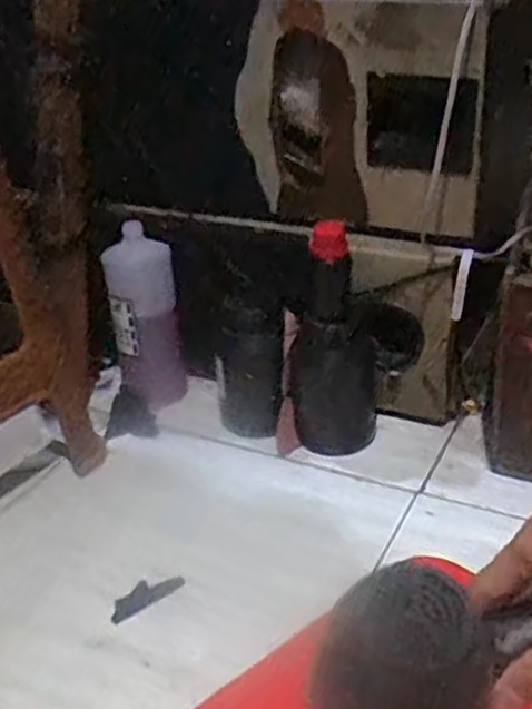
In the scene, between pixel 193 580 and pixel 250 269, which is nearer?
pixel 193 580

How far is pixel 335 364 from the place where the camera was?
0.959 metres

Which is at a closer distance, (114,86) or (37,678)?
(37,678)

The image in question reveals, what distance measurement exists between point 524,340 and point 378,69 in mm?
307

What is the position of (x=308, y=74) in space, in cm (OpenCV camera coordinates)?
(4.5, -28.9, 84.4)

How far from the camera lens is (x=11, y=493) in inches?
37.00

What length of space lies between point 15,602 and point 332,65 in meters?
0.603

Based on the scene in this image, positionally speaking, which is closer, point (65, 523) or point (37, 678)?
point (37, 678)

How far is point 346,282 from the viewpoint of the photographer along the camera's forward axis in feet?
3.046

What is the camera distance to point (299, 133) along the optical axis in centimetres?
89.5

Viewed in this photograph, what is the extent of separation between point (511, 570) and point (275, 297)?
2.007ft

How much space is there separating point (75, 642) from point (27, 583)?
9.5cm

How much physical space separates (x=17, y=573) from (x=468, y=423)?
1.719 ft

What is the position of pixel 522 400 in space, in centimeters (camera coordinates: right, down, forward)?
(26.6, 4.7, 83.7)

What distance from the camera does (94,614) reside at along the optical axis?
0.769m

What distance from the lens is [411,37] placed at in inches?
31.26

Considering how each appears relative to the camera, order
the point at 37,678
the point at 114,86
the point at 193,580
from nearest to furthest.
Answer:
the point at 37,678 < the point at 193,580 < the point at 114,86

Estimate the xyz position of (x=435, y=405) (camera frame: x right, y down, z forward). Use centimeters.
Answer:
(20.2, 6.1, 96.9)

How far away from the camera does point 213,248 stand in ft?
3.268

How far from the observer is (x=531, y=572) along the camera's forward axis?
0.389 metres

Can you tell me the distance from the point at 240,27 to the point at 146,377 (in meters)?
0.435

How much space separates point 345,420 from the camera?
966 mm

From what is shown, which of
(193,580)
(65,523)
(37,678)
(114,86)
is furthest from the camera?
(114,86)
